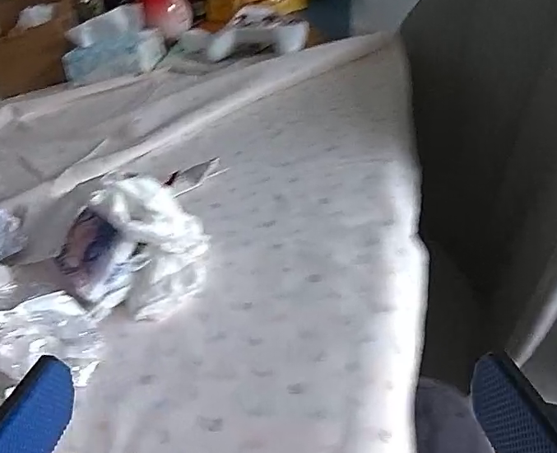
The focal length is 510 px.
Input: Is the camera more than 1 meter away from the spot at 526,174? Reply YES or NO.
Output: NO.
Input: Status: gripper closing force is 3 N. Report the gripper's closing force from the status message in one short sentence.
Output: The gripper's closing force is 3 N.
Input: Need depth of point 281,268 from the camera. Answer in metres. Just the number.
Output: 0.348
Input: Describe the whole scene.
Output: A pale cloth with small dark marks covers a broad surface, with crumpled white and clear wrapping on the left. A tissue box, a white game controller and other clutter sit at the far end. Two blue gripper fingertips show at the bottom corners, and a dark grey area lies to the right.
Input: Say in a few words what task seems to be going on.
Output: Possibly tidying a cluttered surface.
Input: what is distance of point 419,313 to the camera
Answer in metres. Just the number.
Output: 0.328
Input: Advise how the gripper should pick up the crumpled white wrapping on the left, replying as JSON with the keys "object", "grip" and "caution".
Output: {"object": "crumpled white wrapping", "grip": "light pinch on a raised fold", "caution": "avoid catching the cloth underneath"}
